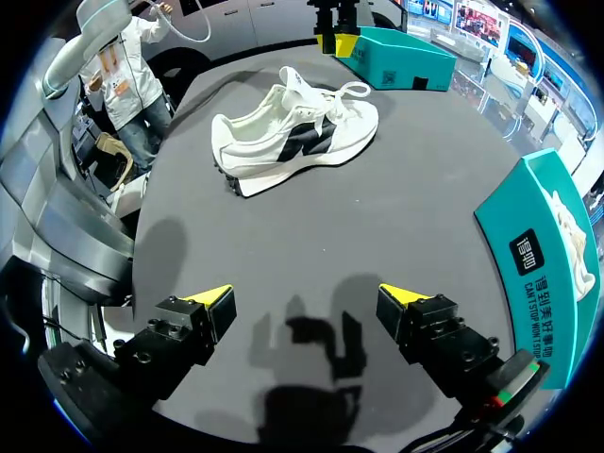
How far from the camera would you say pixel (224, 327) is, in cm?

8.9 centimeters

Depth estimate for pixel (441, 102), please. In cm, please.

41.1 centimeters

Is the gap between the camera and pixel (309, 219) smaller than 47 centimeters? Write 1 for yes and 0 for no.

1

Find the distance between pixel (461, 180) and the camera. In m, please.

0.282 meters

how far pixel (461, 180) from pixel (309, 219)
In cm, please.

29.1 centimeters

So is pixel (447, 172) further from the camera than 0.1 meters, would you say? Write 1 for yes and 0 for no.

1

